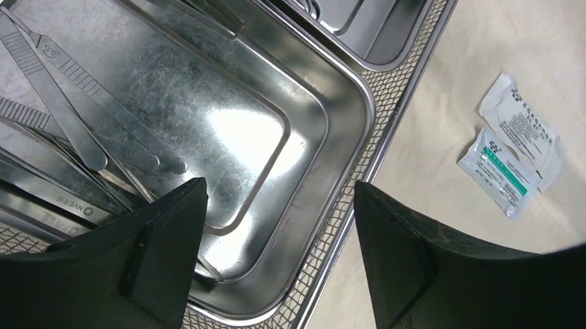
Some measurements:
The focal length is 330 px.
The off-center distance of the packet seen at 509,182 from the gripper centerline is 0.221 m right.
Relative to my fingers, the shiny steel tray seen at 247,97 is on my left.
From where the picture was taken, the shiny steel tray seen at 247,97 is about 0.222 m away.
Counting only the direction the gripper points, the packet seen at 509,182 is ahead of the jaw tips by 0.097 m.
